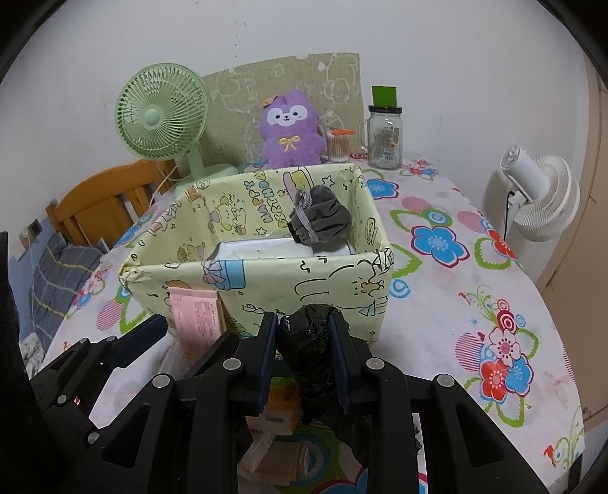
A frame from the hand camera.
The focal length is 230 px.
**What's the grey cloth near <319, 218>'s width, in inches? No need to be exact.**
2

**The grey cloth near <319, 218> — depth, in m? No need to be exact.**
0.23

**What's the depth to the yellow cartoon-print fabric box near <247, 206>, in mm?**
262

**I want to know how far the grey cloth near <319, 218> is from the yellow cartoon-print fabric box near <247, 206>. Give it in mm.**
90

